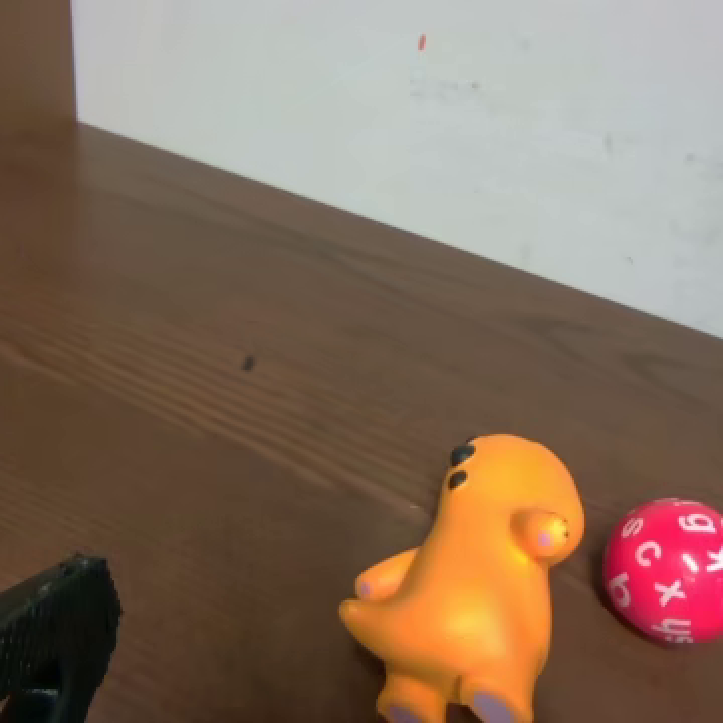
Prompt: After spinning the image half a turn, is the ball on the right-hand side?
Response: no

Prompt: In the camera's view, should the gripper head right or left to get from the dinosaur to the ball?
Response: right

Prompt: Of the two upright gridlines in a rule-of-thirds overlay, which one, left or right, is closer to the dinosaur?
Response: right

